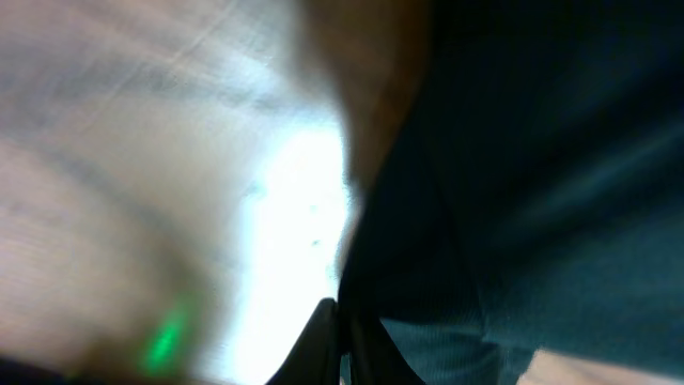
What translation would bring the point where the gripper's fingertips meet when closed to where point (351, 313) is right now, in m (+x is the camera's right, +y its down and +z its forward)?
(0.002, -0.004, -0.008)

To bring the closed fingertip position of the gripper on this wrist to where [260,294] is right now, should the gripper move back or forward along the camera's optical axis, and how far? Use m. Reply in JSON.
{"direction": "forward", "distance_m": 0.048}

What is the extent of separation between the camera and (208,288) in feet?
0.469

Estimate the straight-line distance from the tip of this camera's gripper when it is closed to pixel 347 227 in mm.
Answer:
33

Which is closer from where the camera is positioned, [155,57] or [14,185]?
[155,57]

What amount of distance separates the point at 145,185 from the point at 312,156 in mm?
57

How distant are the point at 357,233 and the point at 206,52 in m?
0.072

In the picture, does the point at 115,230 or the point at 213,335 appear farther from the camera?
the point at 213,335

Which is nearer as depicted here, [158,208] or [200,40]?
[200,40]

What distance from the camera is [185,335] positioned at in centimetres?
16.5

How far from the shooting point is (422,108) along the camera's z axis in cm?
9.7

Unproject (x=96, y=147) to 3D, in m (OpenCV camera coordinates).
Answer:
(-0.077, -0.014, 0.106)

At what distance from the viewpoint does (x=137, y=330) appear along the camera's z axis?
165 millimetres

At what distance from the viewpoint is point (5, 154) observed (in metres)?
0.109

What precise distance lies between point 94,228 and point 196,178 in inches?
1.97

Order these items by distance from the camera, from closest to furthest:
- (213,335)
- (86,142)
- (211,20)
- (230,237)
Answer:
1. (211,20)
2. (86,142)
3. (230,237)
4. (213,335)

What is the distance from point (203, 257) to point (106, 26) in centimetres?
8.1

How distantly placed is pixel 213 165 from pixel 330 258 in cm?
5.3

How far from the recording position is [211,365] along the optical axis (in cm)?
17.9

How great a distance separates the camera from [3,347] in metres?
0.176

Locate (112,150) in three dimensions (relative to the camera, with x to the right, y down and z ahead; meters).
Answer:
(-0.072, -0.013, 0.106)

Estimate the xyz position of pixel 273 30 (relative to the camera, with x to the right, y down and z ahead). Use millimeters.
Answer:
(-18, -40, 84)

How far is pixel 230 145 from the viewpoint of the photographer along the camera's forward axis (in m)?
0.103

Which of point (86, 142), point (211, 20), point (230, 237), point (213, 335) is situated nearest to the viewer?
point (211, 20)

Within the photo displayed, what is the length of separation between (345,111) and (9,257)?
149 mm

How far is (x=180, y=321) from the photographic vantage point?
158 millimetres

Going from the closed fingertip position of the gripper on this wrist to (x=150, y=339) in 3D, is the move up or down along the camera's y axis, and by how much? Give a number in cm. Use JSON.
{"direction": "down", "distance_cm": 3.8}
